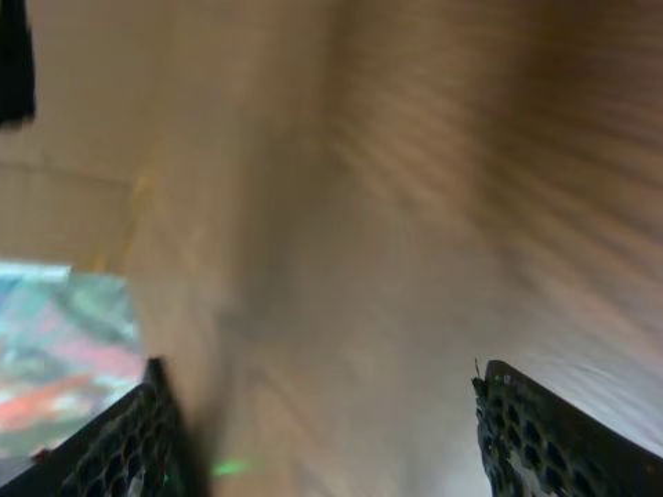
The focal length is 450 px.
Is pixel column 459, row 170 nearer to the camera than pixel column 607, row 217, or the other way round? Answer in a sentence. Between pixel column 607, row 217 and pixel column 459, row 170, the one more in the foreground is pixel column 607, row 217.
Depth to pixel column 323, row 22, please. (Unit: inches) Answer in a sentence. The range from the camera to pixel column 323, row 22 is 14.8 in.
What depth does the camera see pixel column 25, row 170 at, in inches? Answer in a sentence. Measured from the camera, pixel column 25, row 170 is 29.5 in away.
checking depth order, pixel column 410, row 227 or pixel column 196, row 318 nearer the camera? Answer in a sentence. Comparing pixel column 410, row 227 and pixel column 196, row 318, the smaller distance from the camera belongs to pixel column 410, row 227.
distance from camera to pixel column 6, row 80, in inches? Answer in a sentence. Measured from the camera, pixel column 6, row 80 is 7.5 in away.
